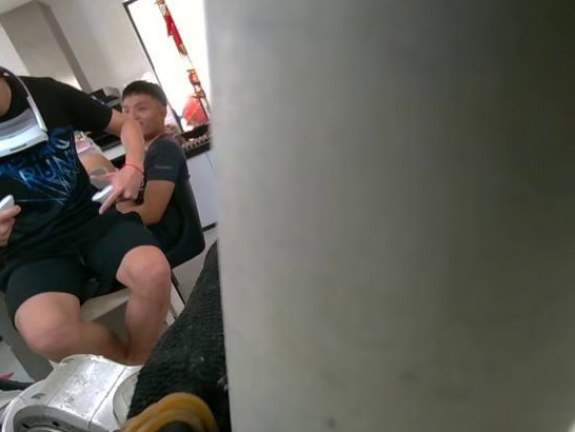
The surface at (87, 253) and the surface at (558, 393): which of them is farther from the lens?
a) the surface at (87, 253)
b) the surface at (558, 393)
a) the surface at (87, 253)
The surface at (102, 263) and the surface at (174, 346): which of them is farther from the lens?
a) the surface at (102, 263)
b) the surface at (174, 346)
a) the surface at (102, 263)
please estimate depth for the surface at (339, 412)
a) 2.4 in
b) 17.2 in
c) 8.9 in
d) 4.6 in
a) 2.4 in
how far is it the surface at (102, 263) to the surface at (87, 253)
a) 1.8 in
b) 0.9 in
a) 1.8 in
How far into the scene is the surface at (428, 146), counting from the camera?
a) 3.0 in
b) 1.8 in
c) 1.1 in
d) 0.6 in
b) 1.8 in
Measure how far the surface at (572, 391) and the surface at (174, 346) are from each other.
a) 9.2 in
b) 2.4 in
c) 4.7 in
b) 2.4 in
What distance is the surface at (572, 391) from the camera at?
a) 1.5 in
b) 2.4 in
b) 2.4 in
